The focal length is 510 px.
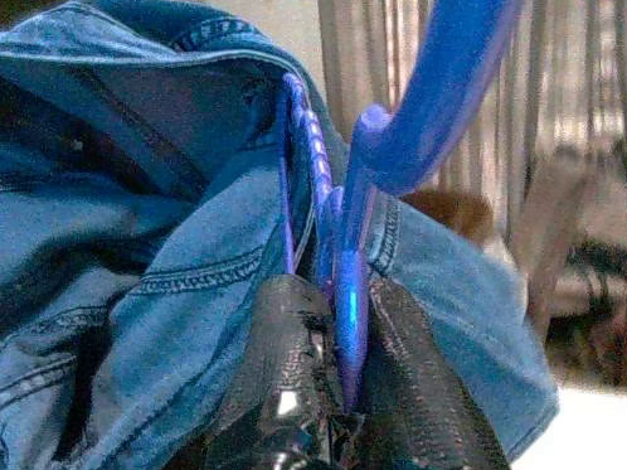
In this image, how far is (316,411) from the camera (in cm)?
6.1

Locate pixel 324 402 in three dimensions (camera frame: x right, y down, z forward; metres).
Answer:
(0.001, 0.021, 0.063)

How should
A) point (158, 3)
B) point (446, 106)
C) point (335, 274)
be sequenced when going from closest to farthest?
point (446, 106) → point (335, 274) → point (158, 3)

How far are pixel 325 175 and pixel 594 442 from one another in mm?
542

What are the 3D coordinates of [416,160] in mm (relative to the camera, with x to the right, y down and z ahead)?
(12, -9, 61)

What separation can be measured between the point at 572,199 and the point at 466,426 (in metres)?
1.14

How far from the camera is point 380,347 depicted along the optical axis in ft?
0.23

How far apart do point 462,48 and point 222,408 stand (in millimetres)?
51

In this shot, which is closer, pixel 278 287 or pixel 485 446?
pixel 485 446

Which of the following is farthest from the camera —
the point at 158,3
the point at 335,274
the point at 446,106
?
the point at 158,3

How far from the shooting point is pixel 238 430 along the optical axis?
60 mm

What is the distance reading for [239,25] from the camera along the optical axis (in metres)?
0.18

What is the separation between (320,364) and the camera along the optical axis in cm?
6.8

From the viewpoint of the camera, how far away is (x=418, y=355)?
0.228ft

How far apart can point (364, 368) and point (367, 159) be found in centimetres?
2.9

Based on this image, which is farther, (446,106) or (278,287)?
(278,287)

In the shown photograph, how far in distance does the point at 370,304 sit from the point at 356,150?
2.4 centimetres

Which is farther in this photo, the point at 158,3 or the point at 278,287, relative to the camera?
the point at 158,3

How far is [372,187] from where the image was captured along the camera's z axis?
0.07 metres

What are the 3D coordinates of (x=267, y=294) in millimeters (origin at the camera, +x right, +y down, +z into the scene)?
(-8, 10, 82)

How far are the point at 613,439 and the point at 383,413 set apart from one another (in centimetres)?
57.3

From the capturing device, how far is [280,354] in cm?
6.8

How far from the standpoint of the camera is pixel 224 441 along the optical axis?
60 millimetres
